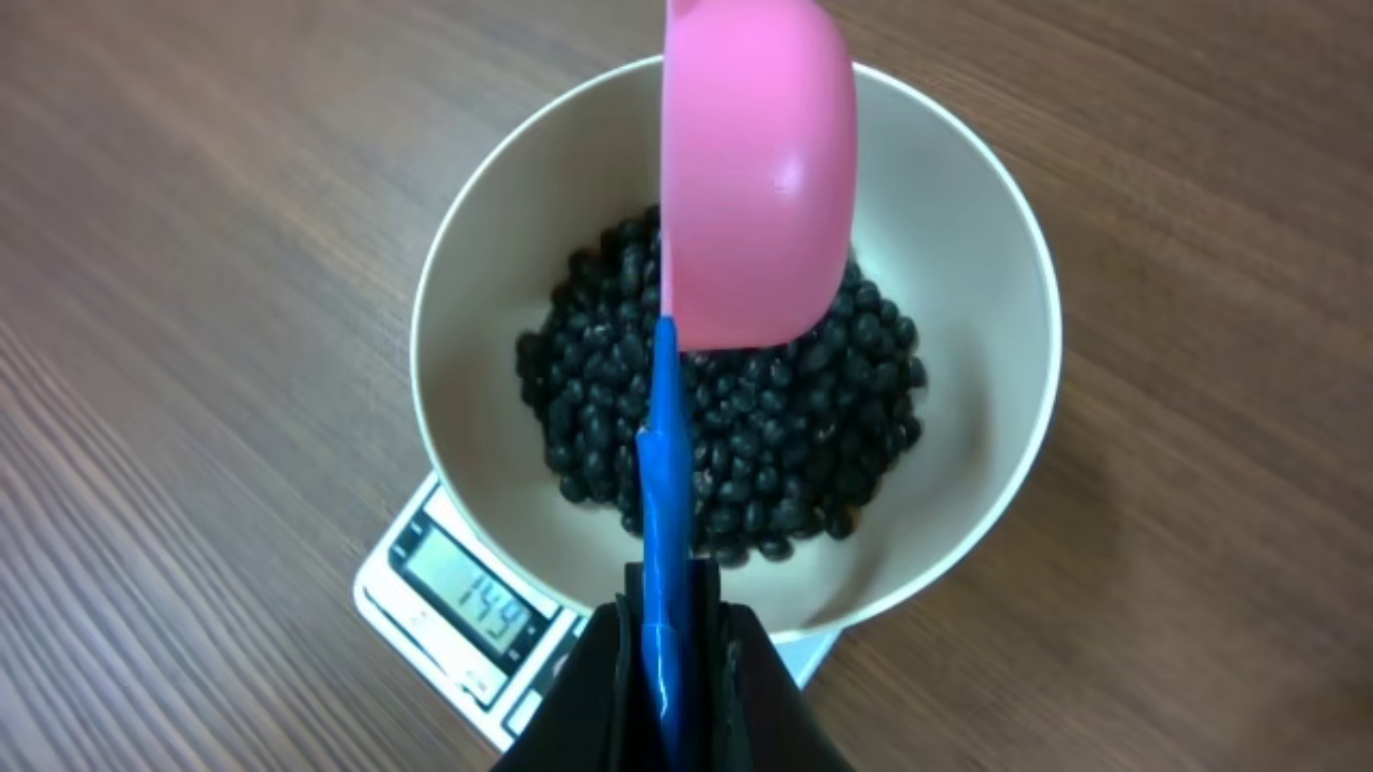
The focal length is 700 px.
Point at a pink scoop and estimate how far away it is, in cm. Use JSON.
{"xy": [760, 114], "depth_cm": 11.4}
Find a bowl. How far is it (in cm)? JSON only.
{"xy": [951, 249], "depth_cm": 20.8}
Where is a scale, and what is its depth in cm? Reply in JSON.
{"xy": [483, 633], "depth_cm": 24.7}
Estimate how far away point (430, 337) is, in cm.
19.3
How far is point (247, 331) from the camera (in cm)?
32.0
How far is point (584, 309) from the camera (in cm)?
23.6
